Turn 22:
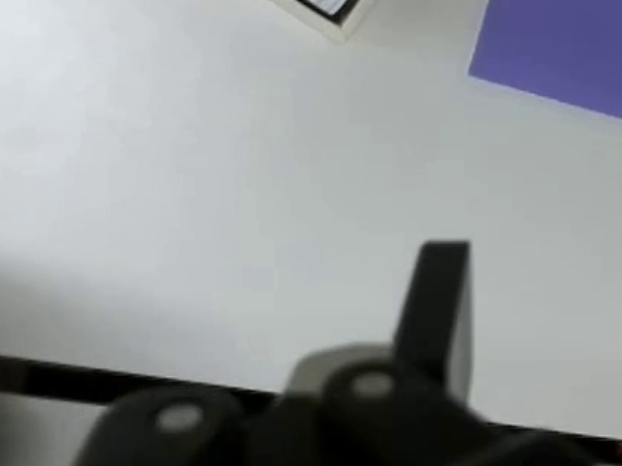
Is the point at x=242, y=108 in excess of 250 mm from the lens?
Yes.
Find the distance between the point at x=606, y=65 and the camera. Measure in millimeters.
572
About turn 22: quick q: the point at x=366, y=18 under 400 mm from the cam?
No.
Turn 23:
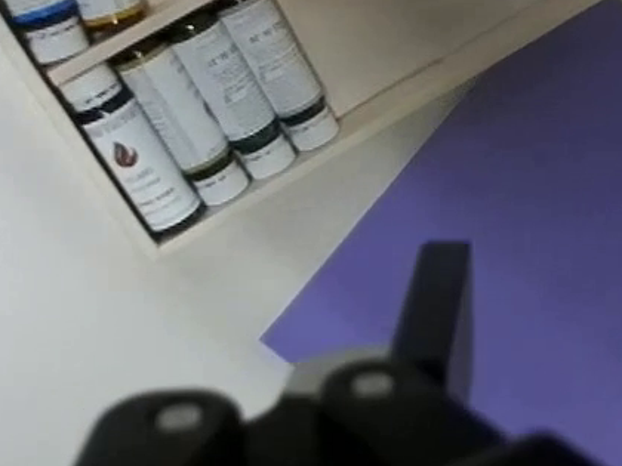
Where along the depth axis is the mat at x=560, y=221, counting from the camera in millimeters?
589
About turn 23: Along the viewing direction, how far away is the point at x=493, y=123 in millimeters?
562
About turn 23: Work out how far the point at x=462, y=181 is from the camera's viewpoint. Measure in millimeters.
565
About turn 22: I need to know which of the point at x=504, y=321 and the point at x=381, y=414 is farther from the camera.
point at x=504, y=321
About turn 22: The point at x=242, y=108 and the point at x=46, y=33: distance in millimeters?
91
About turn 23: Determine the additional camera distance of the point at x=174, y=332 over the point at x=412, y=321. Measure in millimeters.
404
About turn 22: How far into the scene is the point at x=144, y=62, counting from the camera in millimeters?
526
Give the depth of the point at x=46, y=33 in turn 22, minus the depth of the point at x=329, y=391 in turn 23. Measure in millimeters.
397
